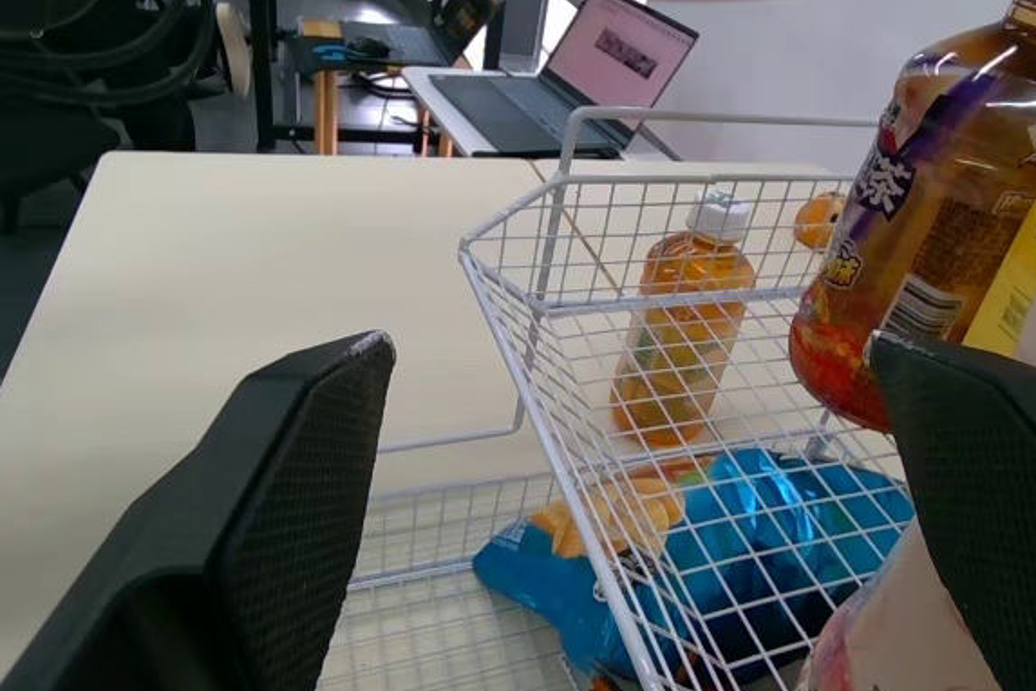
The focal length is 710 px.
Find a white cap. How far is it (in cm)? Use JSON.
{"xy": [716, 216], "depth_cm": 36.2}
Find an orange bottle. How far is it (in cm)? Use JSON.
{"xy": [677, 357], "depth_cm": 38.4}
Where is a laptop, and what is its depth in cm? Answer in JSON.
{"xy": [621, 49], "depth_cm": 126.8}
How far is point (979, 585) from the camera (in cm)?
7.8
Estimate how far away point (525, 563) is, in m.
0.29
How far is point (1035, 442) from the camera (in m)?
0.07
